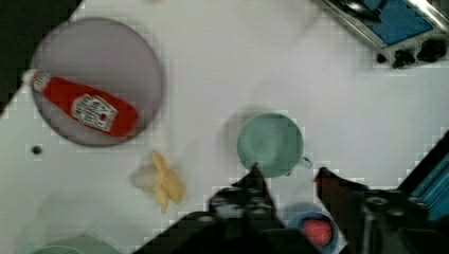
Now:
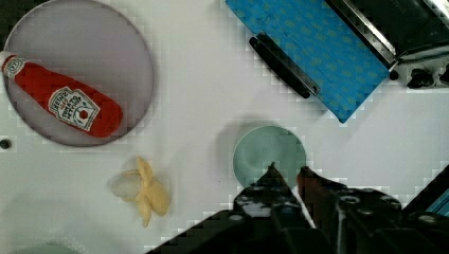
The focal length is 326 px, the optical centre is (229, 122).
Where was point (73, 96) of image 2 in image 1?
[93, 102]
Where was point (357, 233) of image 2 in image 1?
on the gripper
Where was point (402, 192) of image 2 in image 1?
[396, 165]
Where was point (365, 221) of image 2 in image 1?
on the gripper
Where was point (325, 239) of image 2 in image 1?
on the gripper
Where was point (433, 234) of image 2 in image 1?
on the gripper
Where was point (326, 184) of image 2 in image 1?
on the gripper
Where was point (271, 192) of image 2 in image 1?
on the gripper
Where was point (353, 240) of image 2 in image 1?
on the gripper
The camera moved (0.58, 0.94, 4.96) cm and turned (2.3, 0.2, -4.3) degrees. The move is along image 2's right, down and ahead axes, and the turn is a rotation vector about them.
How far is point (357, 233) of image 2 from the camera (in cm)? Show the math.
Match in image 1: it moves with the camera, so can't triangulate
Estimated depth ≈ 10.7 cm
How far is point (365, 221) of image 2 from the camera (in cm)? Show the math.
Match in image 1: it moves with the camera, so can't triangulate
Estimated depth ≈ 10.7 cm
